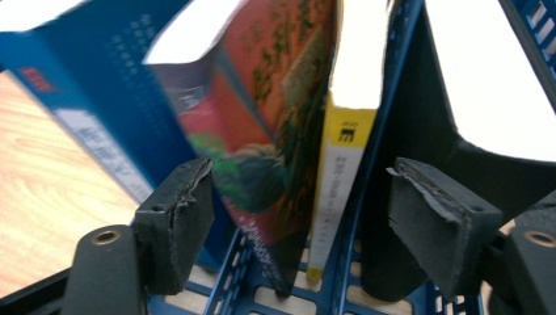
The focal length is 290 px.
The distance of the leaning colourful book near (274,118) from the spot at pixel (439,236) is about 9.4 centimetres.
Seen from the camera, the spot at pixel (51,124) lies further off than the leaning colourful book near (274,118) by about 27.4 centimetres.
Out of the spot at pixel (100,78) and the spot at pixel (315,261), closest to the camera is the spot at pixel (100,78).
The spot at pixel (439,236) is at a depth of 7.3 centimetres.
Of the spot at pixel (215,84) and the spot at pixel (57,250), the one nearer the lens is the spot at pixel (215,84).
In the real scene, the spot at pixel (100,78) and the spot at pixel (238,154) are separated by 6.6 centimetres, point to point.
